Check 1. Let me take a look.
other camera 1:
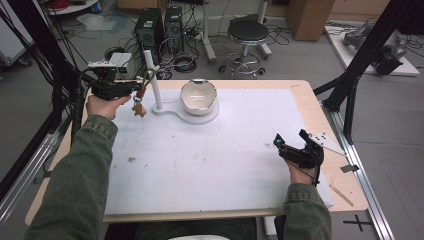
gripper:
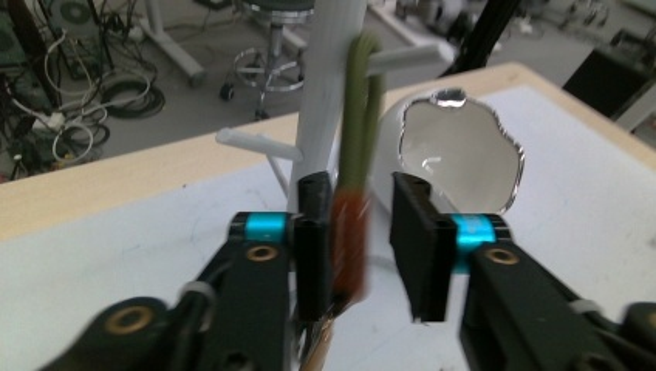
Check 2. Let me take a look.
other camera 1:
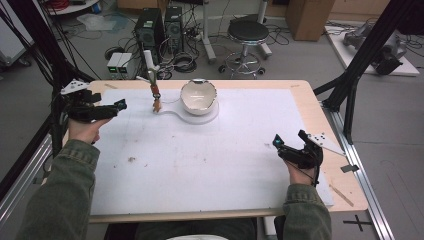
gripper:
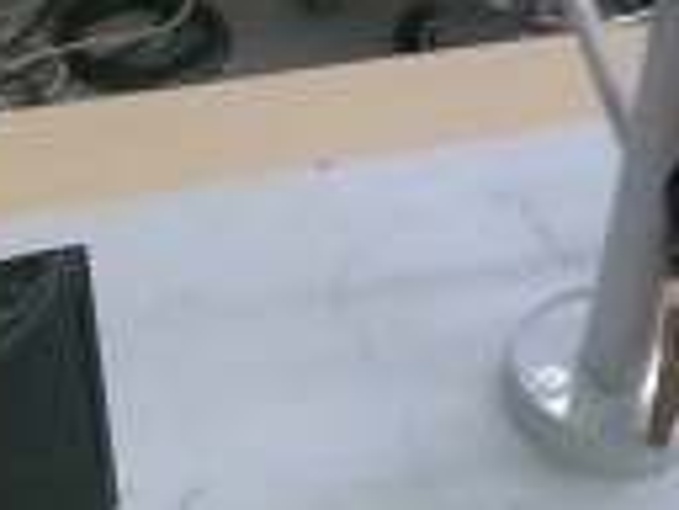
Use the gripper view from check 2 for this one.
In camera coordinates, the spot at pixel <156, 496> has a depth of 0.3m.
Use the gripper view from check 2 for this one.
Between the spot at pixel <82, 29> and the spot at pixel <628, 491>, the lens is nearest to the spot at pixel <628, 491>.
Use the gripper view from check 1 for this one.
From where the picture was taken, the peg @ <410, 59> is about 0.1m away.
